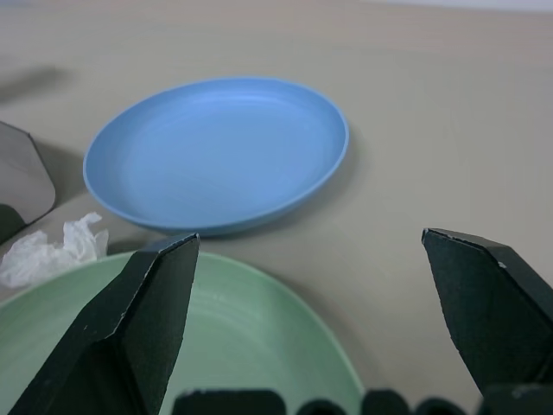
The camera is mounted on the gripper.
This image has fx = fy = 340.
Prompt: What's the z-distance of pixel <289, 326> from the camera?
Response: In camera coordinates, pixel <289, 326> has a depth of 0.146 m.

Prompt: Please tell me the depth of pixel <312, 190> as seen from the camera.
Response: Pixel <312, 190> is at a depth of 0.194 m.

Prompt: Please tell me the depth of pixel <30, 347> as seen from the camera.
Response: Relative to the camera, pixel <30, 347> sits at a depth of 0.156 m.

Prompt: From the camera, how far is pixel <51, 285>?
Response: From the viewpoint of this photo, pixel <51, 285> is 0.159 m away.

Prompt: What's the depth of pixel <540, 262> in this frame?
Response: The camera is separated from pixel <540, 262> by 0.169 m.

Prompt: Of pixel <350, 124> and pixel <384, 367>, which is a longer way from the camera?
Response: Checking pixel <350, 124> against pixel <384, 367>, the farther from the camera turns out to be pixel <350, 124>.

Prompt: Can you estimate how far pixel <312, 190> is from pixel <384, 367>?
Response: From pixel <384, 367> to pixel <312, 190> it is 0.096 m.

